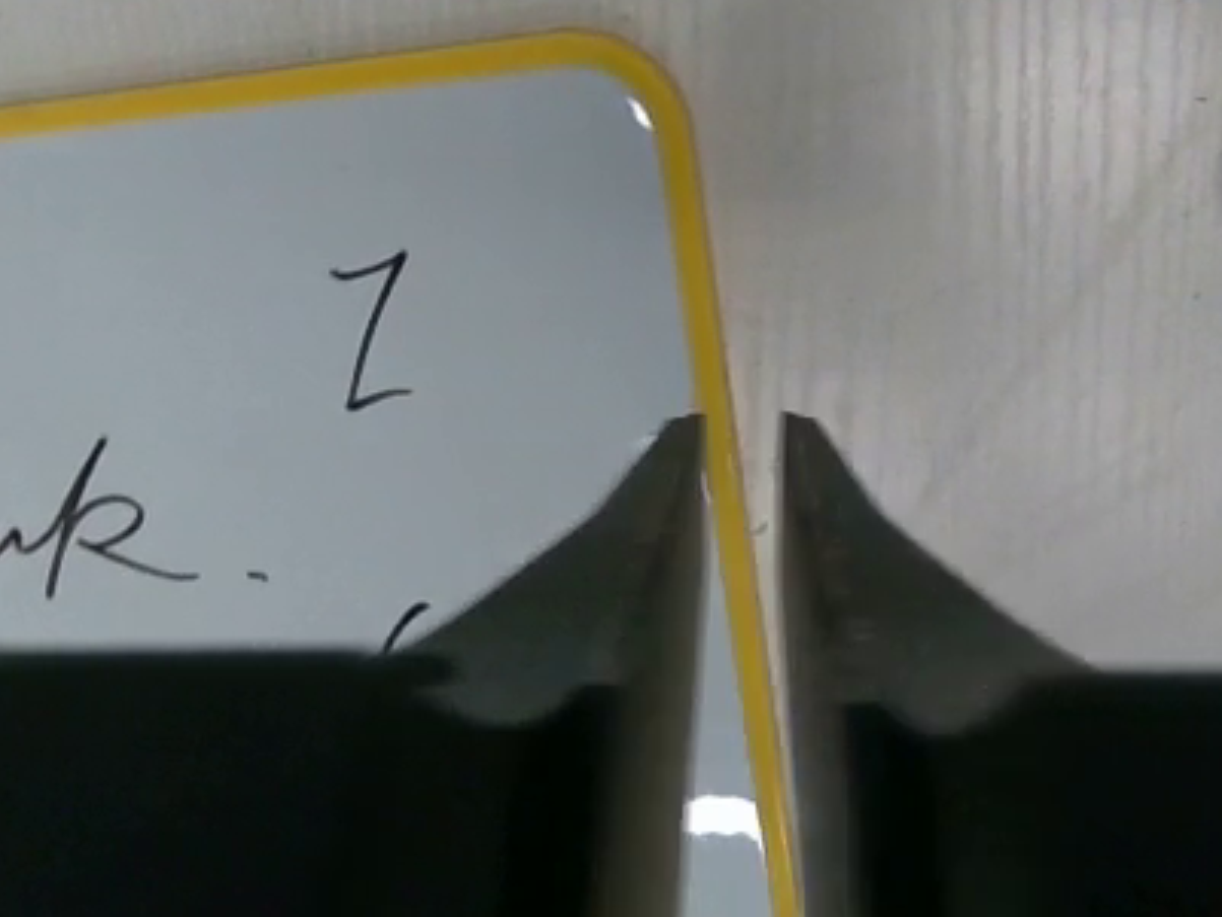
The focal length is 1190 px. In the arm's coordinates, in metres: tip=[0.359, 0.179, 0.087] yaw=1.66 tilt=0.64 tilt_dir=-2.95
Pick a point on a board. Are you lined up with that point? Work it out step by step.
Board: pixel (260, 357)
Going straight down, the gripper lands at: (774, 308)
Error right in the picture ~ -0.101 m
Error up in the picture ~ -0.011 m
Picture right, in the arm's axes = (cos(yaw), sin(yaw)) = (cos(1.66), sin(1.66)) = (-0.089, 0.996)
Picture up, in the arm's axes = (-sin(yaw), cos(yaw)) = (-0.996, -0.089)
Move = error right * picture right + error up * picture up = -0.101 * (-0.089, 0.996) + (-0.011) * (-0.996, -0.089) = (0.020, -0.100) m
Goal = tip + move = (0.359, 0.179) + (0.020, -0.100) = (0.379, 0.079) m
Length of the move = sqrt(0.020**2 + (-0.100)**2) = 0.102 m
Lined up (within 0.02 m)? 0.102 >= 0.02, so no
